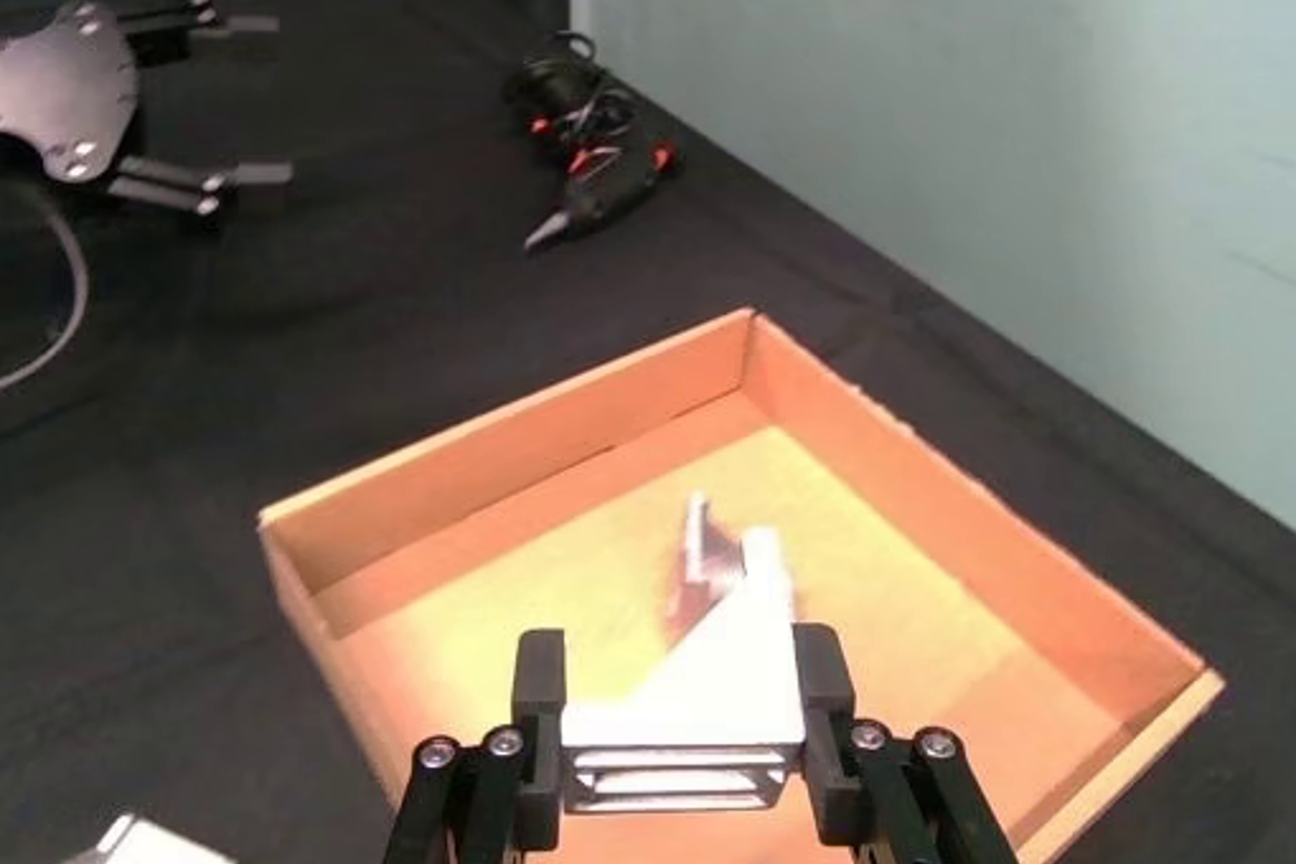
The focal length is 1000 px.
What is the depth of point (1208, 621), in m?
0.34
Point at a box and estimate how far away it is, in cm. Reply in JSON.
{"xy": [534, 517], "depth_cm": 35.5}
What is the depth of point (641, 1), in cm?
107.1
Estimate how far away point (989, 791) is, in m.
0.29
